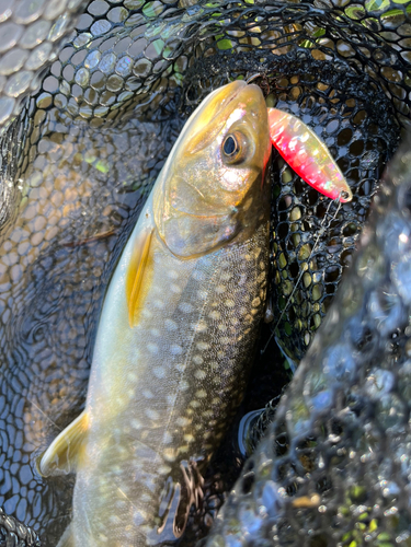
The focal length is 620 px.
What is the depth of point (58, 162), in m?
0.202
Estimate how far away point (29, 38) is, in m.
0.150
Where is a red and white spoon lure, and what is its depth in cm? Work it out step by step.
Position in the image: (307, 155)
Endpoints: (267, 108), (347, 200)
Apparent size = √((347 − 267)² + (200 − 108)²) = 122 px
Physical size ≈ 3.5 cm
Distance from the camera = focal length × physical size ÷ apparent size = 620 × 3.5 ÷ 122 = 17.8 cm
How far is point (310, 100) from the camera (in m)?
0.187
